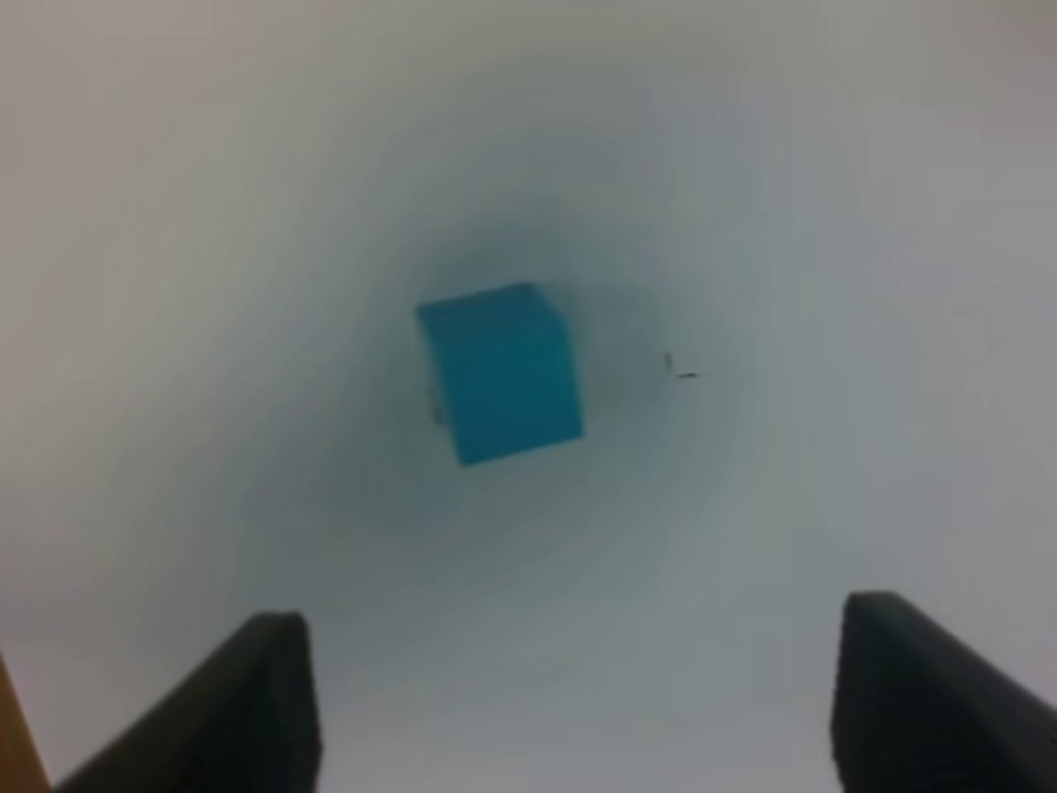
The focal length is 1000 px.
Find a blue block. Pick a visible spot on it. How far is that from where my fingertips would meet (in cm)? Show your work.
Where the fingertips would meet: pixel (552, 648), depth ≈ 12.0 cm
Blue block: pixel (499, 395), depth ≈ 30.0 cm
Ahead = object depth − fingertip depth = 30.0 − 12.0 = 18.0 cm
Right of the fingertips ≈ -1.2 cm
Down from the fingertips ≈ -3.1 cm
Total distance = √(ahead² + right² + down²) = √(18.0² + (-1.2)² + (-3.1)²) = 18.3 cm
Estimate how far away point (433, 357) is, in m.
0.295
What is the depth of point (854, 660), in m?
0.113
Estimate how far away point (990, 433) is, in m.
0.406
